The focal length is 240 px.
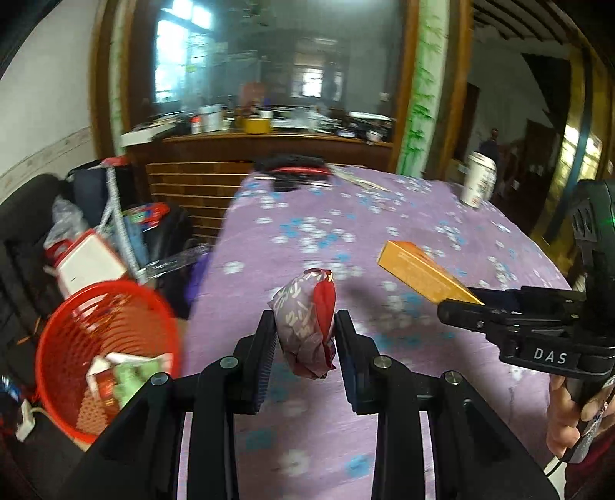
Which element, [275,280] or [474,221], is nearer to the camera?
[275,280]

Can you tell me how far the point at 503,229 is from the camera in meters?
0.540

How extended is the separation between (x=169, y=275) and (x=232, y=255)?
0.512 meters

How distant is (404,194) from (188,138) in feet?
2.693

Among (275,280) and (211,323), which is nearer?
(211,323)

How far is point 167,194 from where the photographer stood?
946mm

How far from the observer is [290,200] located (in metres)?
0.509

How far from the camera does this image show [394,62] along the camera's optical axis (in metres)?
0.705

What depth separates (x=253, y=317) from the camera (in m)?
0.266

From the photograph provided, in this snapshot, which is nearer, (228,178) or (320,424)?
(320,424)

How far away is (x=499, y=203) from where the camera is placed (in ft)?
7.326

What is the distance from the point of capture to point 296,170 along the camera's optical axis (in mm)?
586

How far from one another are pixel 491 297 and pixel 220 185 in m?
0.959

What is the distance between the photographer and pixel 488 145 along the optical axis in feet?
6.737

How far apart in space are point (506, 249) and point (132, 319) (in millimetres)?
775

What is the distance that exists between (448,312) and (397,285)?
0.632 ft

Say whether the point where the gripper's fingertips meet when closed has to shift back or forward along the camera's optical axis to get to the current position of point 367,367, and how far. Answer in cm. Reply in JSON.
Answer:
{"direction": "back", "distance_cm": 5.4}

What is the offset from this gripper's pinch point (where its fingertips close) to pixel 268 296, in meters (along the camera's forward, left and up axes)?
(0.166, 0.048, -0.017)

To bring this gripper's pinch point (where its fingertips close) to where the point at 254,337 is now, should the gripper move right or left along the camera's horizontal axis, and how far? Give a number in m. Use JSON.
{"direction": "left", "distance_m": 0.022}

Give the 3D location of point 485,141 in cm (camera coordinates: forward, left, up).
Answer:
(209.8, -228.7, 145.5)

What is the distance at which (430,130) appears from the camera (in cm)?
90.7

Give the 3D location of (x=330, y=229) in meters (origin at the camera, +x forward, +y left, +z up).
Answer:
(0.435, -0.045, 0.049)

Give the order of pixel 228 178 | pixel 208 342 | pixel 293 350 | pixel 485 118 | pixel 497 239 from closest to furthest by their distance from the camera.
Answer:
pixel 293 350 < pixel 208 342 < pixel 497 239 < pixel 228 178 < pixel 485 118

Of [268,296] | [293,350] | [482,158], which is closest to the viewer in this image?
[293,350]

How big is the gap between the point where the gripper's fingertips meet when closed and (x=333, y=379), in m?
0.128

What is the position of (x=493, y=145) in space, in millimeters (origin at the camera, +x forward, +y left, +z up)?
(2011, -2341, 1372)

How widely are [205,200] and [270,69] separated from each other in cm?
64.4
